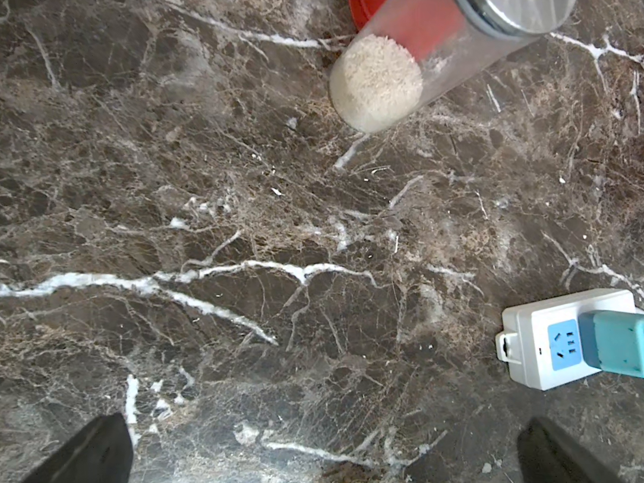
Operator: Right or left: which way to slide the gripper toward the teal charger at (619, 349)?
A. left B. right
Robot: B. right
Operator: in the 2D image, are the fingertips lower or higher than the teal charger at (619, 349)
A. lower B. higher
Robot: A. lower
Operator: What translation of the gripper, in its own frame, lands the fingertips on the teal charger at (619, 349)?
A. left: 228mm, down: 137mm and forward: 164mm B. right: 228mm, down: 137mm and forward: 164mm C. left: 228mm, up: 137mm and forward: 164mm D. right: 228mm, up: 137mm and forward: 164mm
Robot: B. right: 228mm, down: 137mm and forward: 164mm
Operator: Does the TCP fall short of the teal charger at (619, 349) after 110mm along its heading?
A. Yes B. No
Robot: A. Yes
